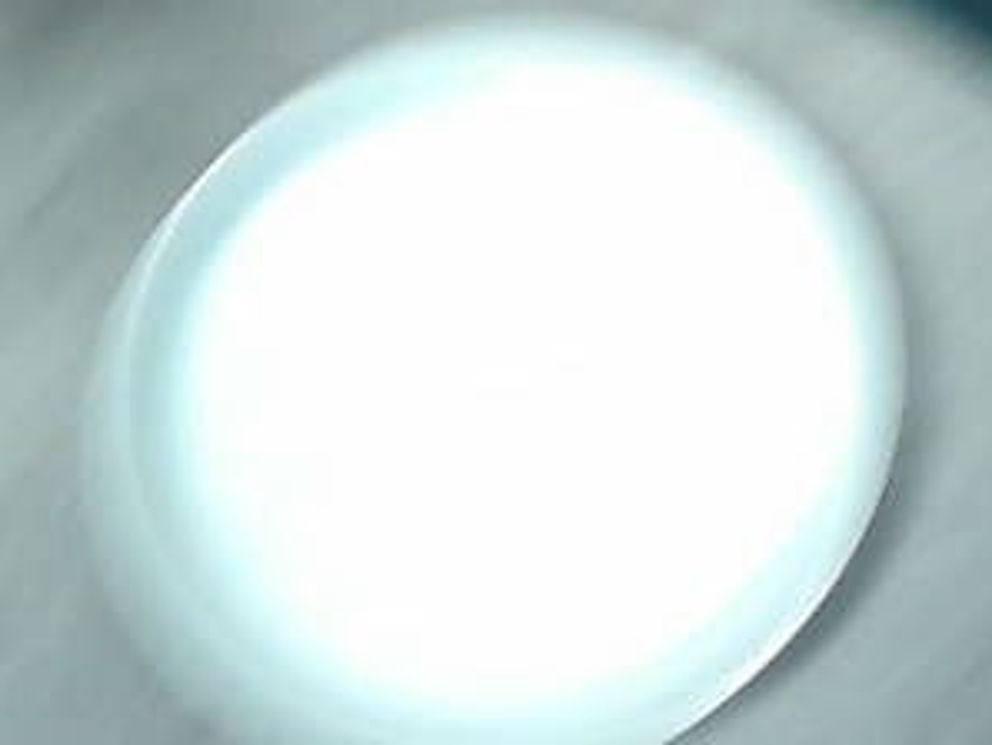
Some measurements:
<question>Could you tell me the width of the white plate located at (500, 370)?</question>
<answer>19.8 centimetres</answer>
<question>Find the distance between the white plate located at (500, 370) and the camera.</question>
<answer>36.8 centimetres</answer>
